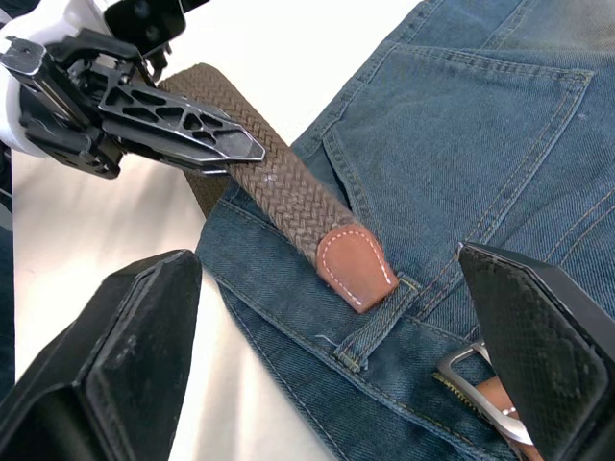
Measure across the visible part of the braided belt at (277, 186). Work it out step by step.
Actual size ~ 3.1 cm
Edge pixels: (258, 204), (303, 163)
Size in pixels = sqrt((303 - 258)**2 + (204 - 163)**2) = 61 px
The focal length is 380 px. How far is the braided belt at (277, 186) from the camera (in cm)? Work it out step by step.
Distance = focal length * actual size / size in pixels = 380 * 3.1 / 61 = 19.3 cm
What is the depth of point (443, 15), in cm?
34.2
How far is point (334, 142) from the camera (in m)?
0.275
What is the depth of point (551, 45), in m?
0.284
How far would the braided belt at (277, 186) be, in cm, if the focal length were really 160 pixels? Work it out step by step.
Distance = focal length * actual size / size in pixels = 160 * 3.1 / 61 = 8.1 cm
